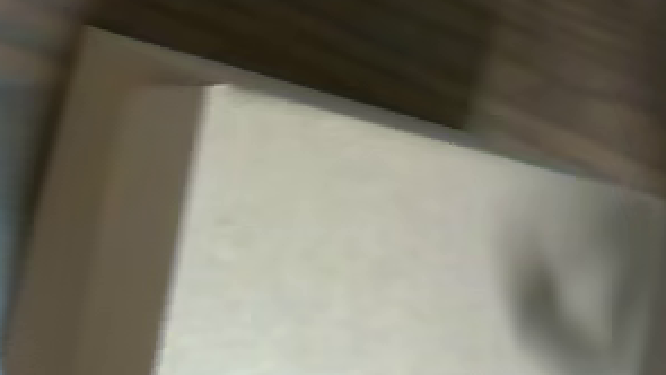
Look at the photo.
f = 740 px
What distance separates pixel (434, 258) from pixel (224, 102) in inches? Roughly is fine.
3 in

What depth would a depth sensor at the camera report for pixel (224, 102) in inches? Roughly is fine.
7 in

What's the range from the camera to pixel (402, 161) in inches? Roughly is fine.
8 in

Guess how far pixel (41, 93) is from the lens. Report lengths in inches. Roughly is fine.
9 in

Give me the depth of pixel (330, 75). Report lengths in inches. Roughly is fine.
12 in

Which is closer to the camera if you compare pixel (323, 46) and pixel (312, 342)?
pixel (312, 342)

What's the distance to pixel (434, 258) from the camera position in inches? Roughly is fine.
9 in

